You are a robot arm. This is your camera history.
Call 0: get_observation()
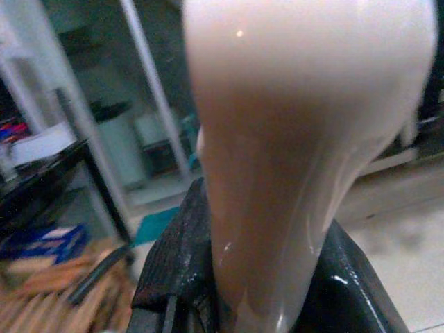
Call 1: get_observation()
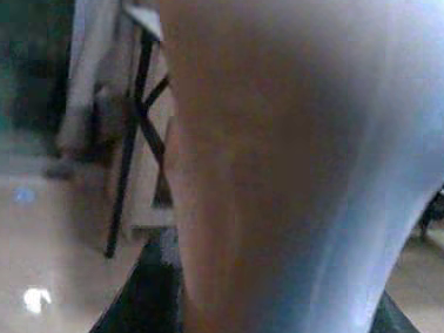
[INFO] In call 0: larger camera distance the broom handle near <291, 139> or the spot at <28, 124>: spot at <28, 124>
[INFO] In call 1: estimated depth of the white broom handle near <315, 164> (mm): 52
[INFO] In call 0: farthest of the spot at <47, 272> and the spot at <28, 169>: spot at <28, 169>
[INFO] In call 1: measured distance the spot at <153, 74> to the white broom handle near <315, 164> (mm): 1051
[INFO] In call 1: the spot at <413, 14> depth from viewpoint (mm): 47
